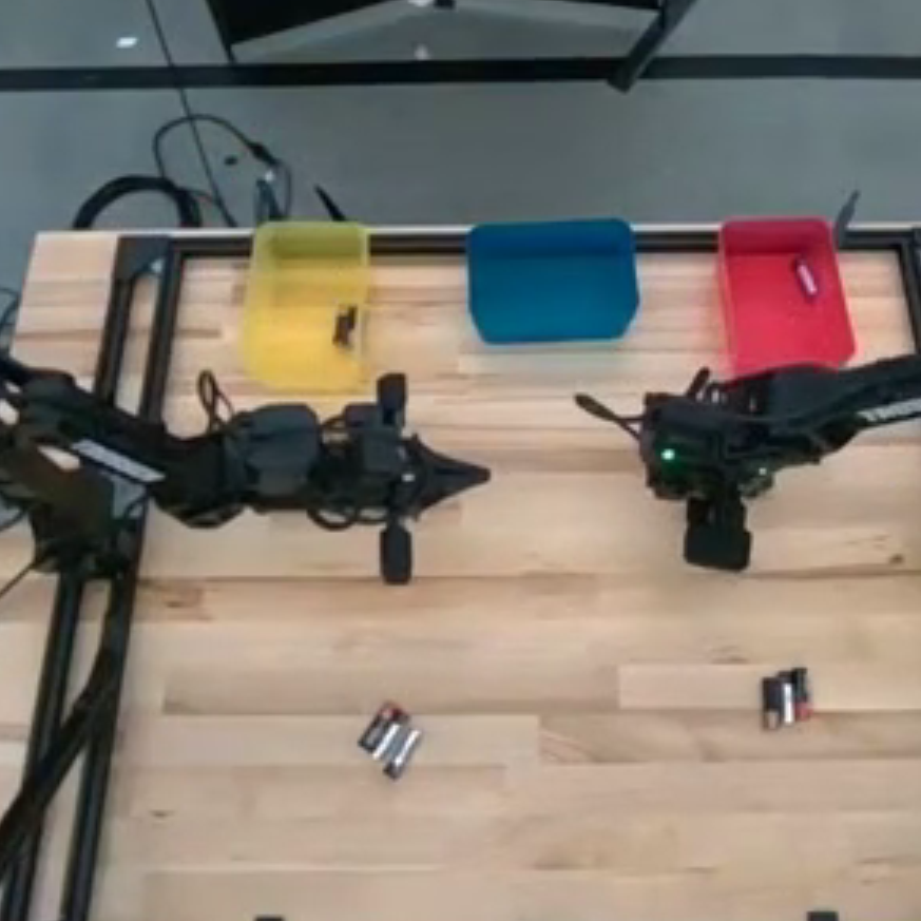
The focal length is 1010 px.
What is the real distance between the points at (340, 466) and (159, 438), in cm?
15.3
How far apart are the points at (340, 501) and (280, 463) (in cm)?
10.1
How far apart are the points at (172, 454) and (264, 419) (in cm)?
8.3
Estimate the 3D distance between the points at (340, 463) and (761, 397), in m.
0.367
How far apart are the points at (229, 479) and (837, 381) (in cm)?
50.7
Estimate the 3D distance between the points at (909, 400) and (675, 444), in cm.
20.3
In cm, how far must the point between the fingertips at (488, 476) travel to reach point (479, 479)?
1.3
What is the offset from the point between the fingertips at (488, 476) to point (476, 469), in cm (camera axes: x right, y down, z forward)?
-1.1, -0.6, -0.7
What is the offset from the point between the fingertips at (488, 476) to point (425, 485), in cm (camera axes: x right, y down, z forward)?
-5.5, 0.5, -3.6
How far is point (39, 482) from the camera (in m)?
0.833
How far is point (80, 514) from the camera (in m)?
0.895
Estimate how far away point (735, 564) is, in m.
0.952
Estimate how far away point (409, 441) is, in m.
0.920
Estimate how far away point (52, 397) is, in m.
0.720
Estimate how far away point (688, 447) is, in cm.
87.1
